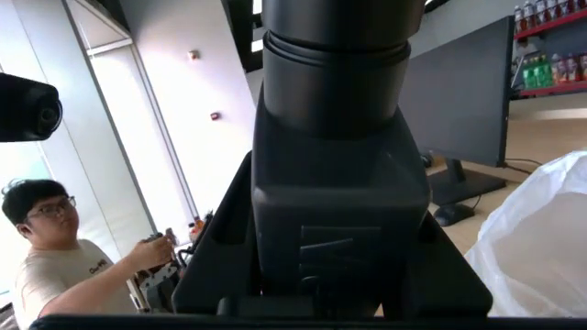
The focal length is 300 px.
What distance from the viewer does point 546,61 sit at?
2.103 meters

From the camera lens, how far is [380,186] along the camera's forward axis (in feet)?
0.196

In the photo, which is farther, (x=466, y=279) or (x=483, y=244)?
(x=483, y=244)

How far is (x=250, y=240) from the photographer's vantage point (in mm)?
77

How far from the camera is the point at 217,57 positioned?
3.071 metres

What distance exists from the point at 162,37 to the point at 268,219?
3.454 meters

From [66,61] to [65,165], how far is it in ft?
1.967

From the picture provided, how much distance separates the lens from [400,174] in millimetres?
62

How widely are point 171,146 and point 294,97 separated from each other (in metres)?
3.297

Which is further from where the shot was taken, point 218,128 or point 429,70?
point 218,128

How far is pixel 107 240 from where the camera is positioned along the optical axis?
178.6 cm

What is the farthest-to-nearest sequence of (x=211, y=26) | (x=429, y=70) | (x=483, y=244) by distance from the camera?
(x=211, y=26) → (x=429, y=70) → (x=483, y=244)

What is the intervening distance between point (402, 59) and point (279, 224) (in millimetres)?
43

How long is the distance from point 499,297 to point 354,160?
365mm

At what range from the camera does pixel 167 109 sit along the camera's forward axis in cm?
306.0

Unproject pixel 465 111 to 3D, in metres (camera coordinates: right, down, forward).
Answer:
(0.380, -0.117, 0.656)

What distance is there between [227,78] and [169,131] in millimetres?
815

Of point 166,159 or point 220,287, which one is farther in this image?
point 166,159

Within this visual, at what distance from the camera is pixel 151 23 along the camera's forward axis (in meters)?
2.958

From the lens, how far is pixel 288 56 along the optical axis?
0.061m

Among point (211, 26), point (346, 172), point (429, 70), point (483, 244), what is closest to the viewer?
point (346, 172)

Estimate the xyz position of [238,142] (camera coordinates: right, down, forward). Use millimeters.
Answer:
(-591, -231, 3196)

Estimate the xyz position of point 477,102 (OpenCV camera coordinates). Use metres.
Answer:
(0.382, -0.129, 0.617)
